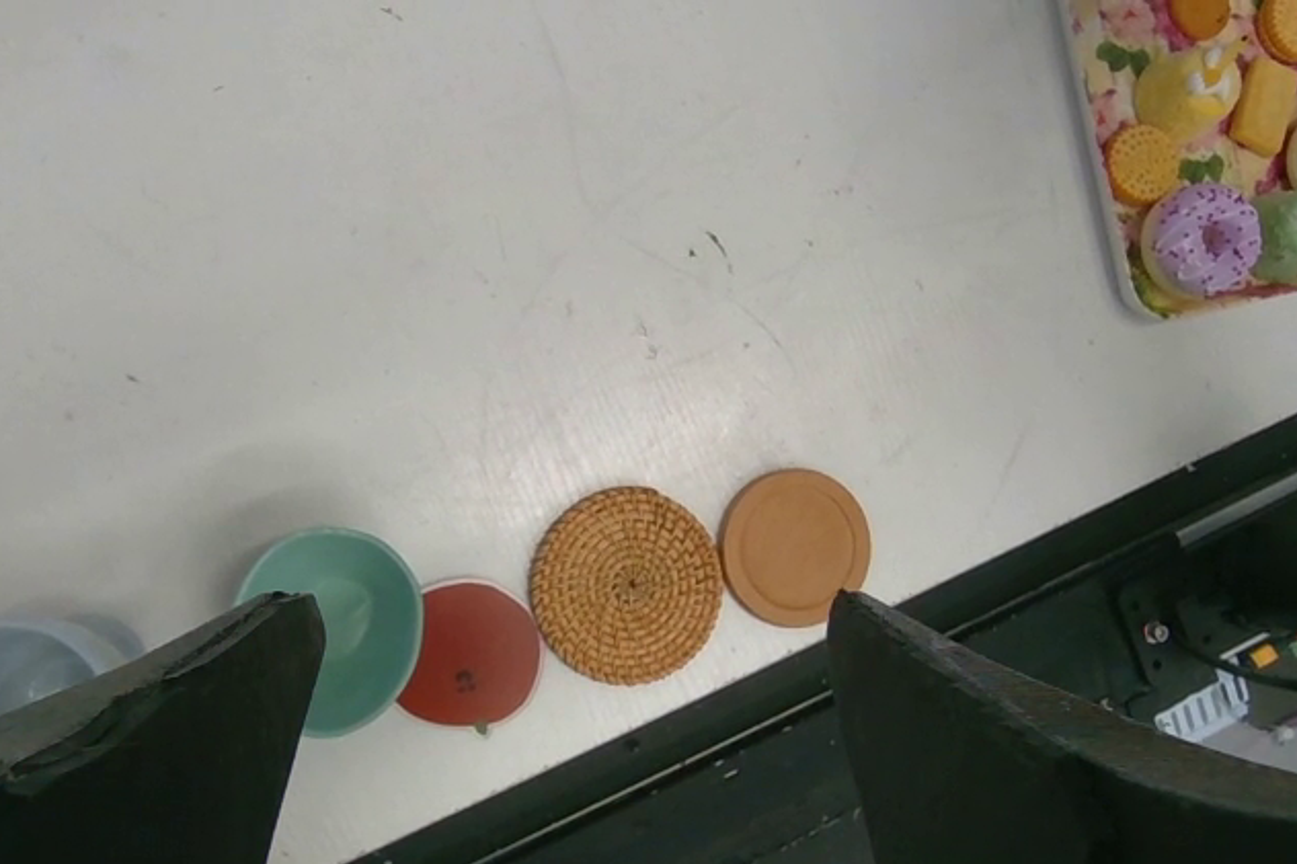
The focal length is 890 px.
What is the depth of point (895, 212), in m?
0.530
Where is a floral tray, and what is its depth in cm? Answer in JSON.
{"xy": [1105, 46], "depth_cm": 55.2}
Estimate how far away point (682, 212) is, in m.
0.506
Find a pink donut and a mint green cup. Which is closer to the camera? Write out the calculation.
Pink donut: pixel (1201, 241), depth ≈ 53.0 cm
Mint green cup: pixel (337, 565), depth ≈ 44.5 cm
Comparison: 44.5 < 53.0
Answer: mint green cup
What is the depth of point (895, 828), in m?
0.117
